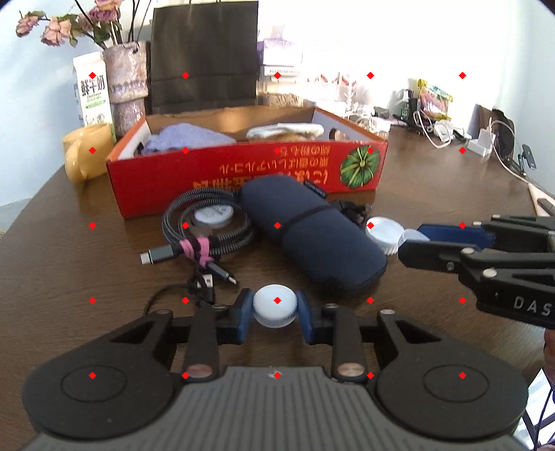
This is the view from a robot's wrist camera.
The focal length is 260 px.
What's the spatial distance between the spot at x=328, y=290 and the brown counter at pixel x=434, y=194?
About 11.2 inches.
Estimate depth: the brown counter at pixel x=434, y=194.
13.5 inches from the camera.
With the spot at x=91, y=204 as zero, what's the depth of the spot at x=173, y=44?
It's 6.5 inches farther away.
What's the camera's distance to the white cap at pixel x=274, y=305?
I'd estimate 5.2 inches.
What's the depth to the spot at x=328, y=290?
Somewhere near 6.9 inches.
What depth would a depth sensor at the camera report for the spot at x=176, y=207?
The depth is 9.3 inches.
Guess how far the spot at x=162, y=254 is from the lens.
It's roughly 7.1 inches from the lens.
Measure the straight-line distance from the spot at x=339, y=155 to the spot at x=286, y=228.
I get 5.4 inches.
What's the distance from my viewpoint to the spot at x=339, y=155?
Maybe 11.1 inches.
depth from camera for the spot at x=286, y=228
7.7 inches or so.
